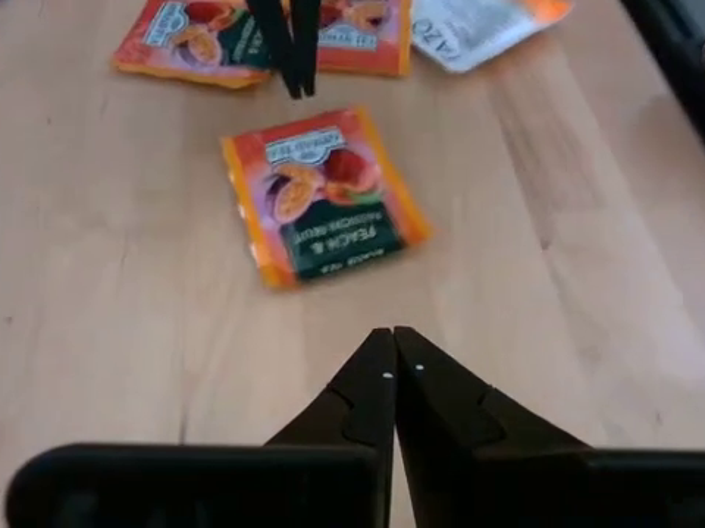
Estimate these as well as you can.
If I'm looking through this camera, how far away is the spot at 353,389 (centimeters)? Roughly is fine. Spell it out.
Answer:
Seven centimetres
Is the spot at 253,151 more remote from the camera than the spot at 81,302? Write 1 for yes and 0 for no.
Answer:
1
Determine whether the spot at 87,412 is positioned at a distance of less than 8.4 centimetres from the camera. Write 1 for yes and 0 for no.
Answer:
0
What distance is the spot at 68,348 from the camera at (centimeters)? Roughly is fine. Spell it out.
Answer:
Sixteen centimetres
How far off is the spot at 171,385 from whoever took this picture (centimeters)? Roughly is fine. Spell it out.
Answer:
Fifteen centimetres
